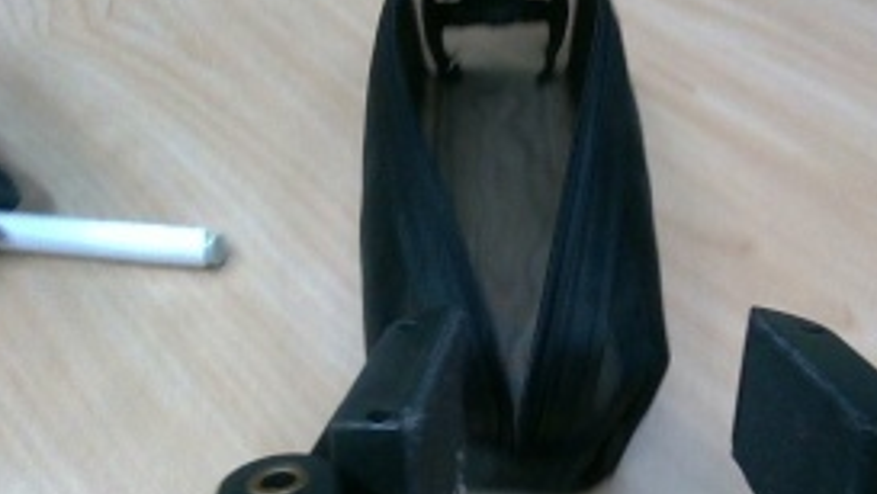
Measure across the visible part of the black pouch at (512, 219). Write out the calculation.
Physical size ≈ 6.7 cm
Opposite edges: (364, 219), (650, 219)
Size in the image = 650 - 364 = 286 px
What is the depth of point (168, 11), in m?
0.32
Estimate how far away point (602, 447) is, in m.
0.17
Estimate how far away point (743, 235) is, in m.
0.25
